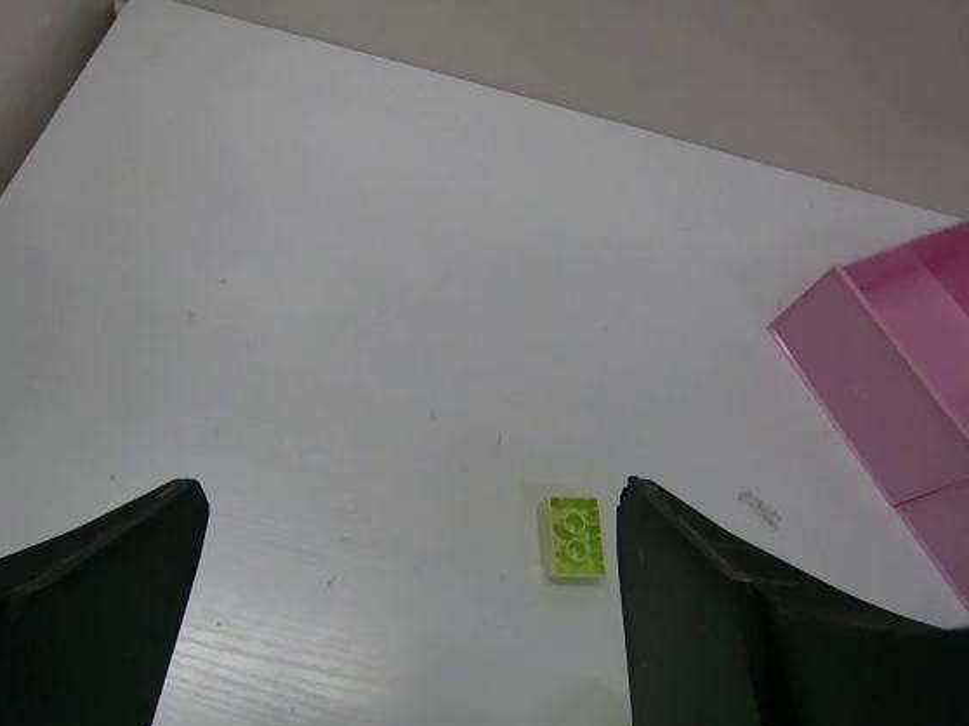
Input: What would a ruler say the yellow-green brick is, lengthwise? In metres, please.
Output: 0.052 metres.
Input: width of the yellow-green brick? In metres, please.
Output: 0.036 metres.
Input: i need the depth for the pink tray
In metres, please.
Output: 0.418 metres.
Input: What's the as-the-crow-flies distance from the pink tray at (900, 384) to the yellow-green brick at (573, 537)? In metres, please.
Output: 0.229 metres.
